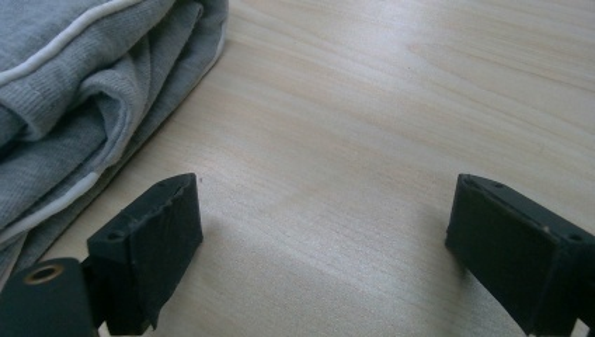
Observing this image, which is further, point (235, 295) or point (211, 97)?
point (211, 97)

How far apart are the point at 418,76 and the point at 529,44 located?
0.213 ft

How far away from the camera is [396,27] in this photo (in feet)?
0.517

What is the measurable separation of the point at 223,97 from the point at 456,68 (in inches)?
4.20

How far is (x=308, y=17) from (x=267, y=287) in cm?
13.3

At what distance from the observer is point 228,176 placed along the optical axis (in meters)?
0.119

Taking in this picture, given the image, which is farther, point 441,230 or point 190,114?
point 190,114

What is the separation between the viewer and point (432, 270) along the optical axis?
4.06 inches

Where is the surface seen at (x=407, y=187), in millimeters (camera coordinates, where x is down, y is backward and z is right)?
(7, -115, 42)

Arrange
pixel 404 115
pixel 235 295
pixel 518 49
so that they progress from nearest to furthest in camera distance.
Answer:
1. pixel 235 295
2. pixel 404 115
3. pixel 518 49

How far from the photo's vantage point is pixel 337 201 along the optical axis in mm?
113

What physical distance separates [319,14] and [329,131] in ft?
0.246

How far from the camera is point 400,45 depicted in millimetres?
151

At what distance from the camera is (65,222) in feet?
0.360

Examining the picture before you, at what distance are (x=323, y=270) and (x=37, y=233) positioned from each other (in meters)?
0.102

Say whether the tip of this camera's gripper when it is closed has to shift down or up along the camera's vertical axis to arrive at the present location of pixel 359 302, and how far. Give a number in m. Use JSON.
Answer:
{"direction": "down", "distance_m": 0.037}

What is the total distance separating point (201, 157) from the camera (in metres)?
0.120

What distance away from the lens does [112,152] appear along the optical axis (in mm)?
104

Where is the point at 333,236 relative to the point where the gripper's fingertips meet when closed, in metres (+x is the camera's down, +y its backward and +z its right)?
(0.018, 0.004, 0.004)

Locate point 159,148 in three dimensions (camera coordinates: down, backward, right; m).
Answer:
(-0.008, -0.122, -0.055)

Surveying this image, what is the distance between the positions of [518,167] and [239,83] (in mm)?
119

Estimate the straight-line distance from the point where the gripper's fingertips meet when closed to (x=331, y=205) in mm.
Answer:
8

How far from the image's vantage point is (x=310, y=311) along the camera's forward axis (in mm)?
98

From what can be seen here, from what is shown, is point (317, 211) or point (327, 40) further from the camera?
point (327, 40)

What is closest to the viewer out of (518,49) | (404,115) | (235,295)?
(235,295)

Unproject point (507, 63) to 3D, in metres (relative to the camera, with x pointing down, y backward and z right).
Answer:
(-0.050, -0.144, 0.100)

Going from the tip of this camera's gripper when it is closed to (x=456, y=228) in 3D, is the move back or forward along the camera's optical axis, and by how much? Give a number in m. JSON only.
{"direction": "back", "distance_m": 0.027}
